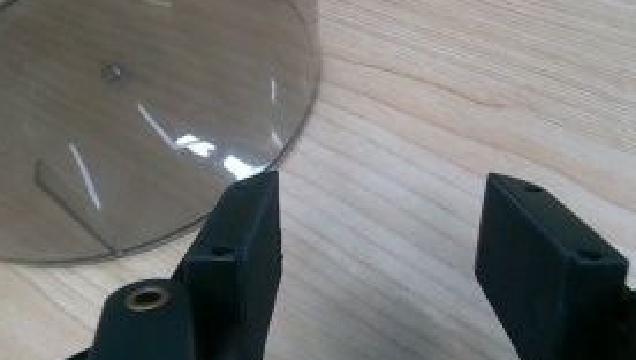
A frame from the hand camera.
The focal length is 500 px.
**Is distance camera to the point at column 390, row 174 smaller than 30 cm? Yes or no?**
yes

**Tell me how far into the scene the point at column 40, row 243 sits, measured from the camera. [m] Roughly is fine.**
roughly 0.14 m

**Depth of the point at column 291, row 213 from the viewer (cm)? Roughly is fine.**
roughly 14 cm

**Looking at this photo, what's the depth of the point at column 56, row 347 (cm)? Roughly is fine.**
roughly 13 cm

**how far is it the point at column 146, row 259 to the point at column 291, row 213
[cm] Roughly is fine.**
roughly 4 cm

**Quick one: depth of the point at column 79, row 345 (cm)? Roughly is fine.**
roughly 13 cm

